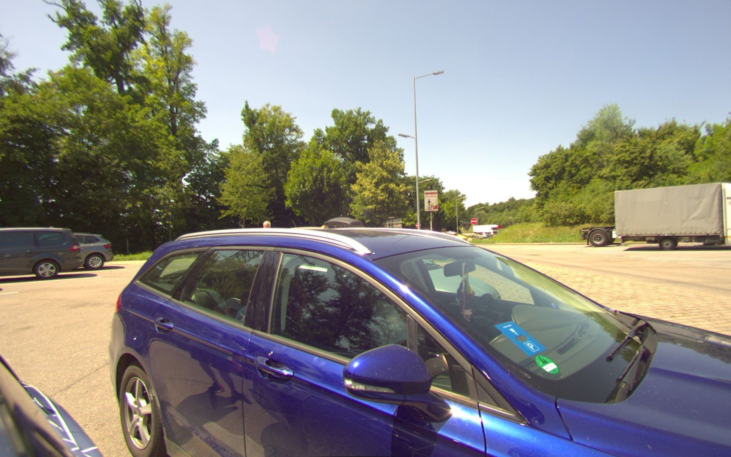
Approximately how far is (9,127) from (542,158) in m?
53.0

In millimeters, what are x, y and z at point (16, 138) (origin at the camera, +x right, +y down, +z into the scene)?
(-19581, -4925, 21647)

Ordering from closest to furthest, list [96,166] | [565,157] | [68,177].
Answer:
[68,177] < [96,166] < [565,157]

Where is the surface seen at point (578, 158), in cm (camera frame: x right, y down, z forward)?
(2661, -808, 4630)

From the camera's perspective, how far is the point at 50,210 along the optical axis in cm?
2450

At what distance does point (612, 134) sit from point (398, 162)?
105 feet

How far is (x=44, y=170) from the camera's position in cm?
2259

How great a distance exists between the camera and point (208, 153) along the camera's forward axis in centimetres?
4285

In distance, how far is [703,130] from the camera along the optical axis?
37416 mm

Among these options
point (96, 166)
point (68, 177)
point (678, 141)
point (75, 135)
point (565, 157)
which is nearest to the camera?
point (68, 177)

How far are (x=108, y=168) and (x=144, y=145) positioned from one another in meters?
4.28

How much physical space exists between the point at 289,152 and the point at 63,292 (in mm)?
42062

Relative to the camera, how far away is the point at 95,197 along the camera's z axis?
80.8ft

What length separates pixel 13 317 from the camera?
692 cm

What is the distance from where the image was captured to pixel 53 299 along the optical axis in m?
8.72

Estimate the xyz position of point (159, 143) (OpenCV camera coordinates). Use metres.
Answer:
(-16.55, -6.75, 31.43)

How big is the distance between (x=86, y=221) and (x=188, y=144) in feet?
42.1

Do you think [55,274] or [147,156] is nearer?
[55,274]

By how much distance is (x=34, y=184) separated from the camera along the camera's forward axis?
21568mm

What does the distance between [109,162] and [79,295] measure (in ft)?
61.3

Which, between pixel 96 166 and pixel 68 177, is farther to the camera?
pixel 96 166

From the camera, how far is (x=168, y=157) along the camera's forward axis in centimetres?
2824
